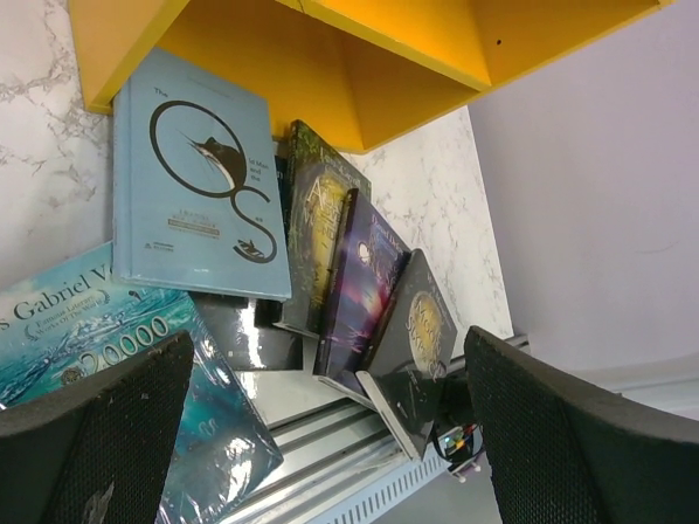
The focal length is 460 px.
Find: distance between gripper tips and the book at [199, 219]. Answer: approximately 24.2 cm
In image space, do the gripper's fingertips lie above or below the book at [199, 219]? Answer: below
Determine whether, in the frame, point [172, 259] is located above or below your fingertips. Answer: above
